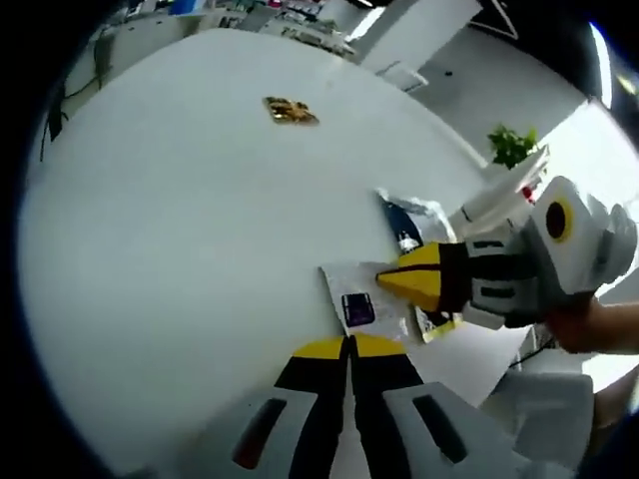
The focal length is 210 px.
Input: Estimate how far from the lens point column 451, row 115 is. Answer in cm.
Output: About 213.9cm.
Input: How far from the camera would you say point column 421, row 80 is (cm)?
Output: It's about 94.0cm away.
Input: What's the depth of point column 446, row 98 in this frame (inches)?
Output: Its depth is about 83.4in.
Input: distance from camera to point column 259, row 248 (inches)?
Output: It's 4.9in away.
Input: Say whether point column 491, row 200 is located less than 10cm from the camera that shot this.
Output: no
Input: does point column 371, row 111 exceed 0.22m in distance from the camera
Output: yes
